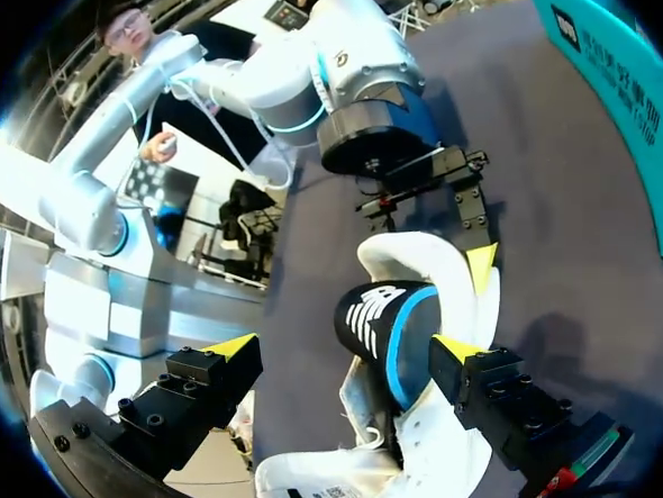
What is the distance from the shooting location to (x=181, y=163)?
2.22 m

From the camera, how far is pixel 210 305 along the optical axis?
69.6 centimetres

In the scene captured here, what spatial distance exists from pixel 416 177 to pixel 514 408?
17.5 cm

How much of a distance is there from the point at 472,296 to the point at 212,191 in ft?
9.51

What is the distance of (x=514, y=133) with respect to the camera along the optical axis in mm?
184

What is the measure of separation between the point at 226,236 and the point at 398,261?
2149 mm

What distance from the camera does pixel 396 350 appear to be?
0.10 meters

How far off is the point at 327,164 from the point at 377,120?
0.05m

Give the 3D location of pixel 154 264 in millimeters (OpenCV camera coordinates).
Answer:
(-501, 41, 530)

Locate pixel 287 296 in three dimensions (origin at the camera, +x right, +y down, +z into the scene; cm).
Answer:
(-8.5, 9.0, 44.0)

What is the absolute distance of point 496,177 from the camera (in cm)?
19.6

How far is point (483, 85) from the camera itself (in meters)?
0.22

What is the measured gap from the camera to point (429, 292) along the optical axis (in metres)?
0.12

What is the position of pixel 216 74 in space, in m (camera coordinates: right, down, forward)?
(-0.229, -0.335, 0.324)

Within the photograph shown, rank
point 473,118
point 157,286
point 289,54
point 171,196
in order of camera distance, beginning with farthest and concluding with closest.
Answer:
point 171,196, point 157,286, point 473,118, point 289,54

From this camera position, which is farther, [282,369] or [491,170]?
[282,369]

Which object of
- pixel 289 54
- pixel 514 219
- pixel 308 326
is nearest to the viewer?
pixel 514 219

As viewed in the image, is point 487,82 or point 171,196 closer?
point 487,82

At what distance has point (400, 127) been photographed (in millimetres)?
133

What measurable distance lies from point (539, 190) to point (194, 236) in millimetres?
2871

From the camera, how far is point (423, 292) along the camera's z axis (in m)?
0.12

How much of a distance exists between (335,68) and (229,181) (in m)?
2.84

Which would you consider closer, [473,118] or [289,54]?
[289,54]
